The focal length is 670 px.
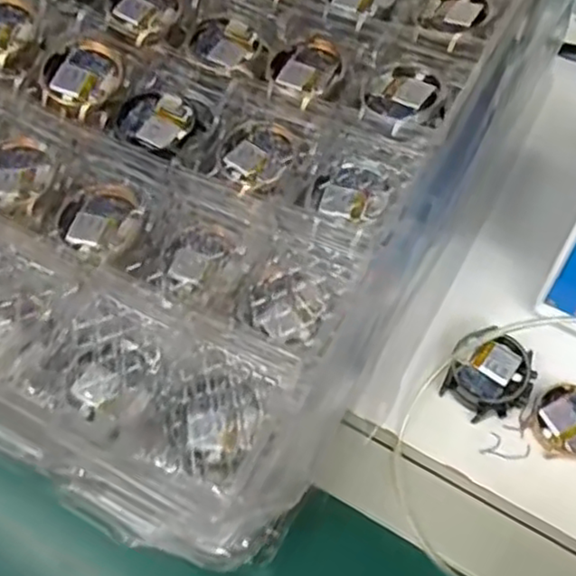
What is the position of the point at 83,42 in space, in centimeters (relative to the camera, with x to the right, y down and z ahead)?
(-11.4, -13.7, 39.3)

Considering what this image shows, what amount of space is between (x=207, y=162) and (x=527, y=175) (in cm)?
24.5

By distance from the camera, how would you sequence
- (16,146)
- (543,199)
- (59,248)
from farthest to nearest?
(543,199) → (16,146) → (59,248)

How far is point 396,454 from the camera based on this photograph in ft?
1.229

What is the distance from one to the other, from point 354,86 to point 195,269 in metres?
0.136

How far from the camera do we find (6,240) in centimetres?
33.3

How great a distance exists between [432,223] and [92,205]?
188mm

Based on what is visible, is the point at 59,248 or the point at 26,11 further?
the point at 26,11

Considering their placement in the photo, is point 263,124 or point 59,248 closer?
point 59,248

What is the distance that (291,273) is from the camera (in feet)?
1.057

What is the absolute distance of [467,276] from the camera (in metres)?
0.436

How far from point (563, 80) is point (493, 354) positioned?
291 millimetres

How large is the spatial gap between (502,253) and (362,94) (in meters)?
0.158

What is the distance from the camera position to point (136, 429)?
29.5cm

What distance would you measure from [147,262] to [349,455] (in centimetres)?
15.6

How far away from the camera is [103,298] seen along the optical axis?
1.045 ft

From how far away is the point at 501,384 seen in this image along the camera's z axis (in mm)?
376

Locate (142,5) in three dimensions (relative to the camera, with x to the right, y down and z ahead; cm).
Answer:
(-8.5, -16.5, 41.1)

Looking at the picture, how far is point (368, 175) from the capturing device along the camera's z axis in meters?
0.348

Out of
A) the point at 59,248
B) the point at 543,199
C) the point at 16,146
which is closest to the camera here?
the point at 59,248

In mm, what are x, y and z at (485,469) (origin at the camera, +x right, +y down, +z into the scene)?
(113, 105, 367)

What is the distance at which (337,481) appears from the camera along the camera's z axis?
0.371m
